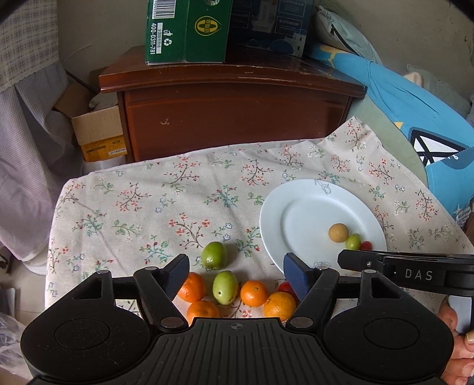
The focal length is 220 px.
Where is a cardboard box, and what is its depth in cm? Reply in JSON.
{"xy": [185, 31], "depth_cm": 22.2}
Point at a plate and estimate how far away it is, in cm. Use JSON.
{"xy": [298, 213], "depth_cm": 31.9}
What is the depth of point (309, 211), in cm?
32.4
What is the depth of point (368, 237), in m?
0.298
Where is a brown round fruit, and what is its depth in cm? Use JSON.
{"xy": [338, 232], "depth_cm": 27.8}
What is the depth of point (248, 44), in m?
0.464
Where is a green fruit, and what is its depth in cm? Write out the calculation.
Pixel: (226, 285)
Endpoints: (212, 288), (238, 286)
Size in the image = sqrt((238 - 212)^2 + (288 - 286)^2) = 26 px
True size ≈ 2.7 cm
Distance = focal length * true size / size in the image = 220 * 2.7 / 26 = 22.8 cm
